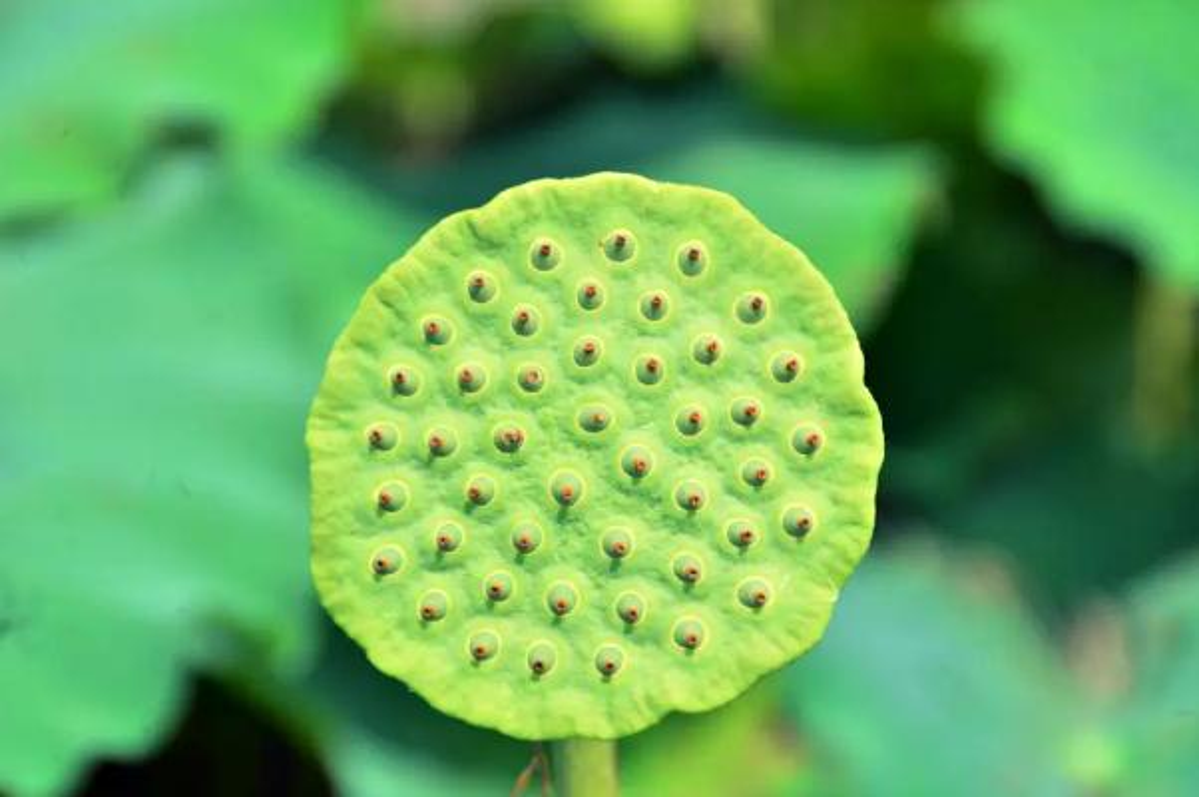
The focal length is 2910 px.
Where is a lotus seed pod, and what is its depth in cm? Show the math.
Position in the image: (582, 477)
Edge pixels: (339, 624), (833, 297)
Size in the image = sqrt((833 - 339)^2 + (624 - 297)^2) = 592 px
True size: about 10.0 cm
Distance = focal length * true size / size in the image = 2910 * 10.0 / 592 = 49.2 cm
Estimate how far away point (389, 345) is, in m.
0.488
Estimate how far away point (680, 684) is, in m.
0.490
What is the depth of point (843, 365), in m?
0.489
